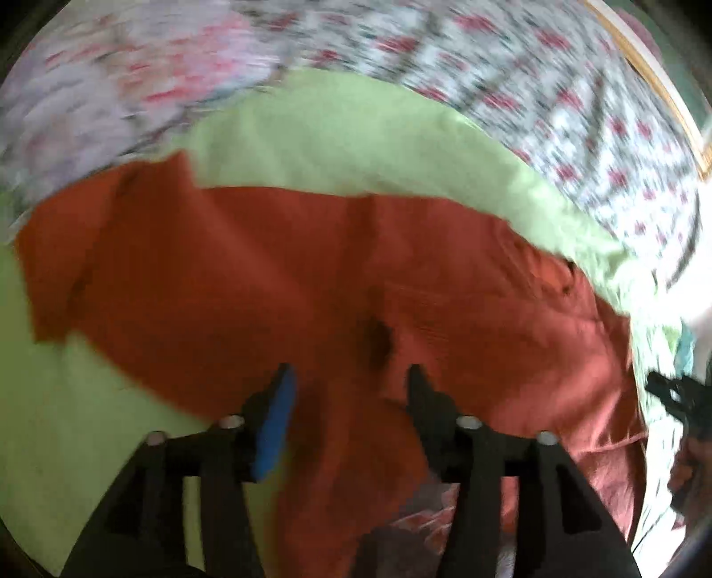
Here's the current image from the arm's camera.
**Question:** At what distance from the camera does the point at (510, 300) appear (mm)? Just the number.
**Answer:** 224

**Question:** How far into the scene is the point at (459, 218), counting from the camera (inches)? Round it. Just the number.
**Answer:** 10

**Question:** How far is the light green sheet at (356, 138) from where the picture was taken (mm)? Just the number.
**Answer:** 276

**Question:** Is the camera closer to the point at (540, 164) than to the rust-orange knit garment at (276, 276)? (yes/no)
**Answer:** no

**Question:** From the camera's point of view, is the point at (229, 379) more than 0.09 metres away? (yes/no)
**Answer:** yes

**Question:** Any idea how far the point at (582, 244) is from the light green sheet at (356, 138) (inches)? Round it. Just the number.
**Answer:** 16

